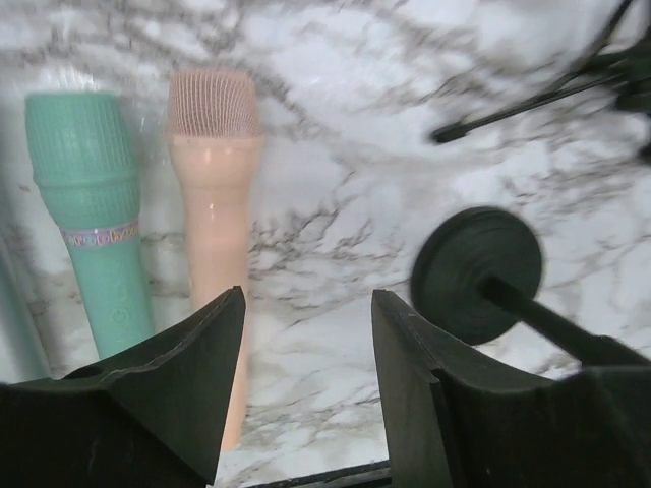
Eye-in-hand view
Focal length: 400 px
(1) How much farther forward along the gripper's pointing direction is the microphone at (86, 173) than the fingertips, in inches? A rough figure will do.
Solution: 2 inches.
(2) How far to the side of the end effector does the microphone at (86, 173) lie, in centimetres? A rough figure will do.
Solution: Left: 10 centimetres.
